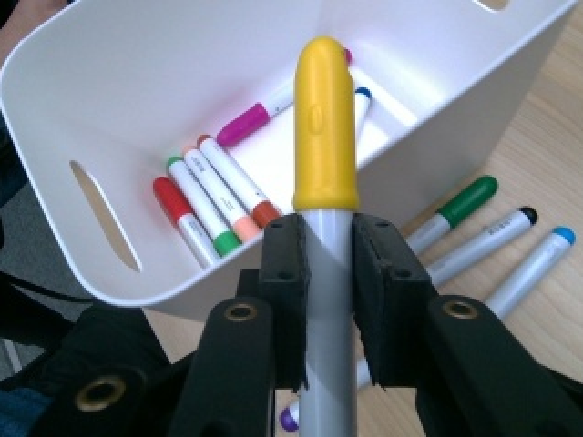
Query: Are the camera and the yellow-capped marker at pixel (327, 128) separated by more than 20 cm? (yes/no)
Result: No
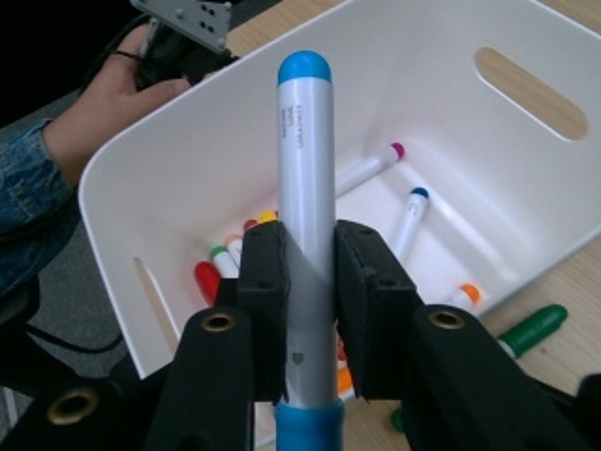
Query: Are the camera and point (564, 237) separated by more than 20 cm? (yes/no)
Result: Yes
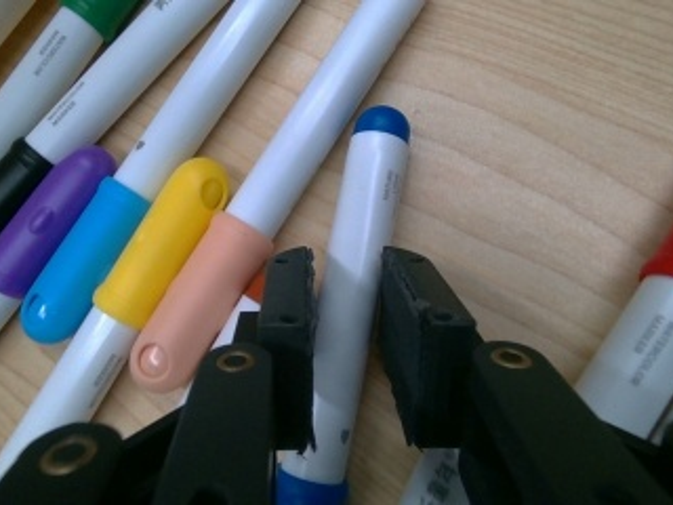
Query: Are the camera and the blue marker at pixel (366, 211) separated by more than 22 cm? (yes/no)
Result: No
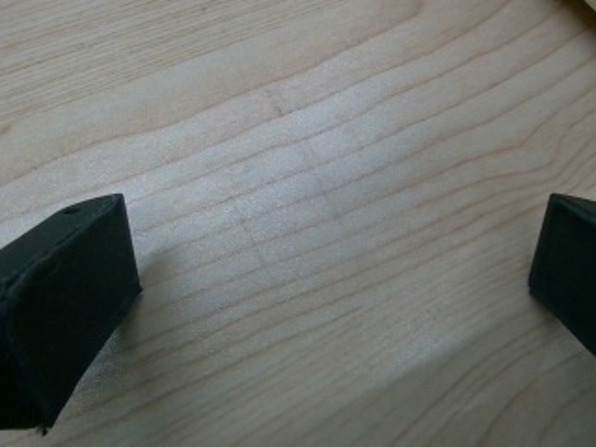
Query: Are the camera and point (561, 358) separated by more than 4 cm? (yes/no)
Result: Yes
